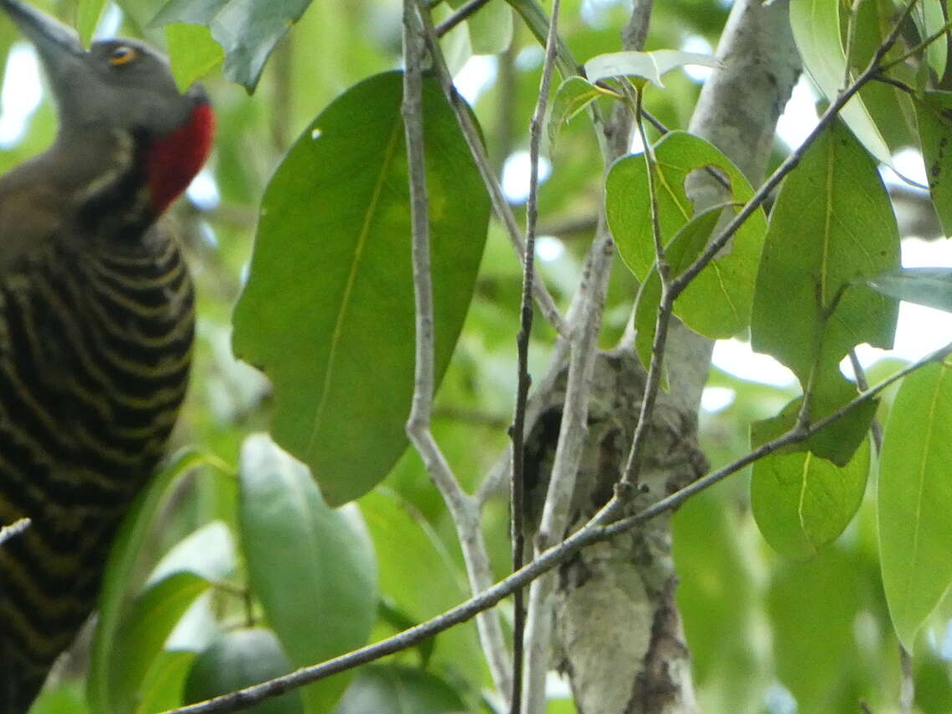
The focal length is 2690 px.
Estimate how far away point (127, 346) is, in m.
0.907
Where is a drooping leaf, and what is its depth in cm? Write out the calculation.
Pixel: (356, 279)
Endpoints: (325, 496), (394, 73)
Size in pixels = √((394 − 325)² + (496 − 73)²) = 429 px
Real size ≈ 9.8 cm
Depth = focal length × real size ÷ size in pixels = 2690 × 9.8 ÷ 429 = 61.4 cm
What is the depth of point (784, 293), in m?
0.525
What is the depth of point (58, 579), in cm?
90.4
